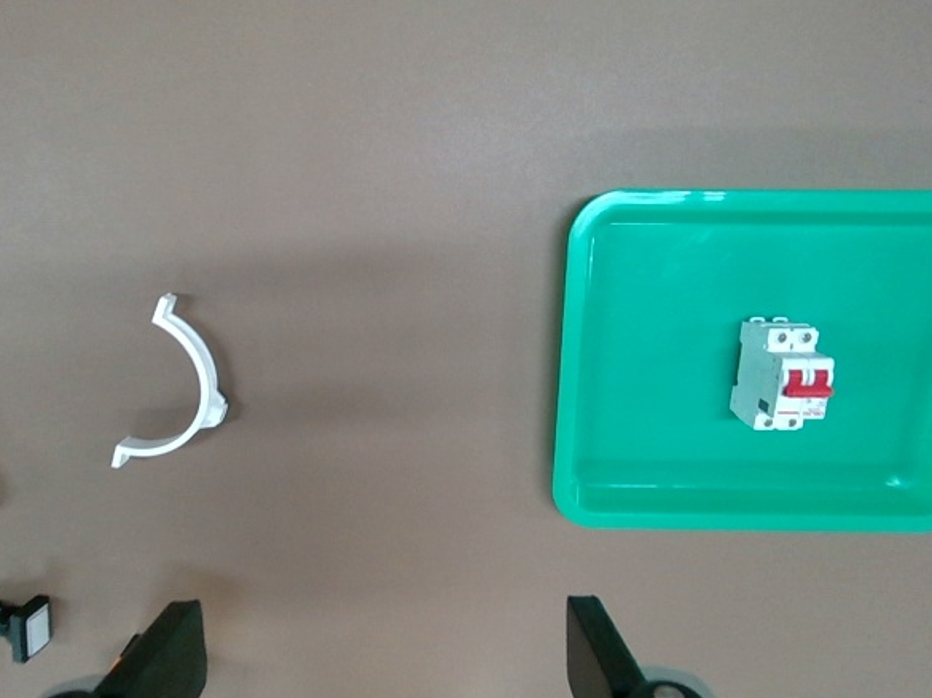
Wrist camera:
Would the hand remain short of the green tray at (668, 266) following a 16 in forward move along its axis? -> no
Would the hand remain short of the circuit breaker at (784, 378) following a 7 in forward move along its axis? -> yes
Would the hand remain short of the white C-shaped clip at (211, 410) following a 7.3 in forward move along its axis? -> yes
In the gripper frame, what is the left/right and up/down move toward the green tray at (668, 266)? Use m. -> 0.198 m to the right; 0.113 m up
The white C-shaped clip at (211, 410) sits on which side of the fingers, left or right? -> left
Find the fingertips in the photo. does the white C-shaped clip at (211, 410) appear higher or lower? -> higher
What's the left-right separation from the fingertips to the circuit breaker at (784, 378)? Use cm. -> 26.0 cm to the right
